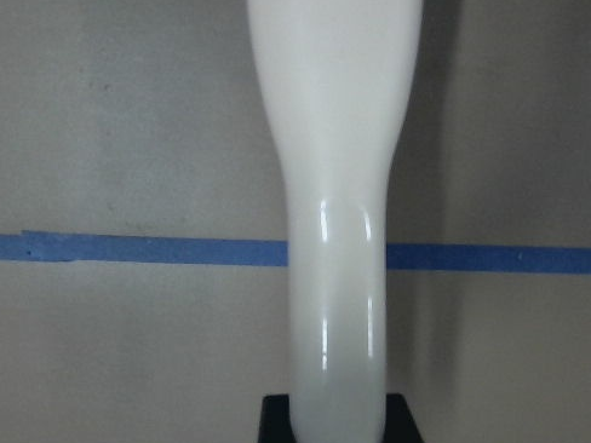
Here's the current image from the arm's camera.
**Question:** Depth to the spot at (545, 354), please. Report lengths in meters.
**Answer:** 0.202 m

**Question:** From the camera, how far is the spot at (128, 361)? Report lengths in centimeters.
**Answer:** 20.7 cm

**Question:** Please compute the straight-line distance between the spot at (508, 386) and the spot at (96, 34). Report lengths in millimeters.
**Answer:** 186 mm

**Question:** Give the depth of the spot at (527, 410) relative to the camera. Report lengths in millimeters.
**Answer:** 211 mm

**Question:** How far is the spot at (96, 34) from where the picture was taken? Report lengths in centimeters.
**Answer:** 16.8 cm

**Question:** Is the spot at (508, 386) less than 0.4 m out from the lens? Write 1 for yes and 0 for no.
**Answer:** 1

